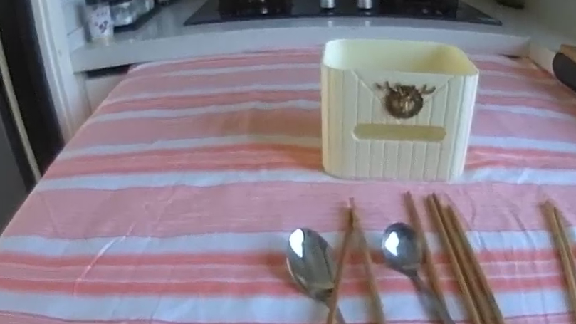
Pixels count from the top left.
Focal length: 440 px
Assuming x increases rightward, does the cream utensil holder at (399,103) have a larger x-coordinate than the image's centre pixel? yes
With sorted(objs, key=lambda o: -o.x), would the cream utensil holder at (399,103) appear after or before a detection at the image's centre column? before
